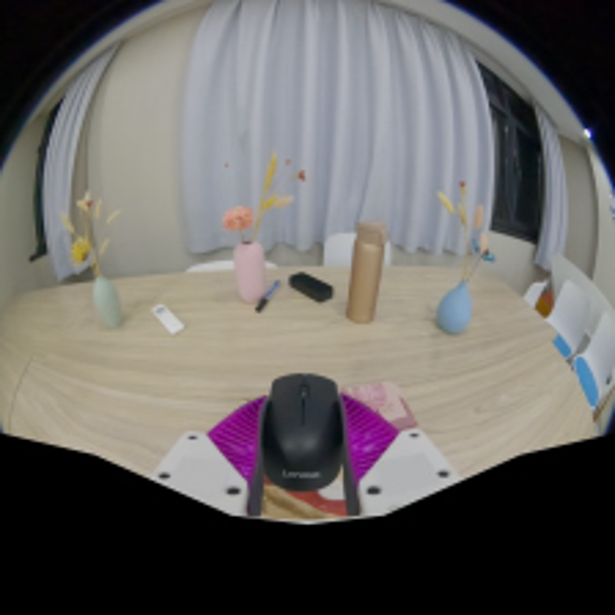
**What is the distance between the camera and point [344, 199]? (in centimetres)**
101.0 centimetres.

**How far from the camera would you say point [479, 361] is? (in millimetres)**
410 millimetres.

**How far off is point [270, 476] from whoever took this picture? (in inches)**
4.3 inches.

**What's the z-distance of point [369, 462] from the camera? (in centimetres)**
7.6 centimetres.

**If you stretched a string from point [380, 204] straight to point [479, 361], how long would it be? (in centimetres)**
88.9 centimetres.

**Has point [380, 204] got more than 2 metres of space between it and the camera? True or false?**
False.

